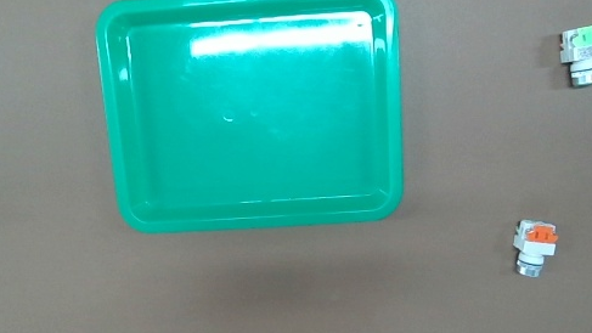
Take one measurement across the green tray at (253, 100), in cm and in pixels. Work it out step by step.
Real size ≈ 32.9 cm
Opposite edges: (108, 119), (398, 98)
Size in the image = √((398 − 108)² + (119 − 98)²) = 291 px
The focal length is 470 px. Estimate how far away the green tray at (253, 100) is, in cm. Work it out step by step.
Distance = focal length × real size ÷ size in the image = 470 × 32.9 ÷ 291 = 53.1 cm
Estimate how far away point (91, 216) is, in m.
0.59
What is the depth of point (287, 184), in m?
0.57
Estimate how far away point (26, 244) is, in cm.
59.5
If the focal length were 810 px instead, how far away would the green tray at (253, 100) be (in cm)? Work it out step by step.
Distance = focal length × real size ÷ size in the image = 810 × 32.9 ÷ 291 = 91.6 cm
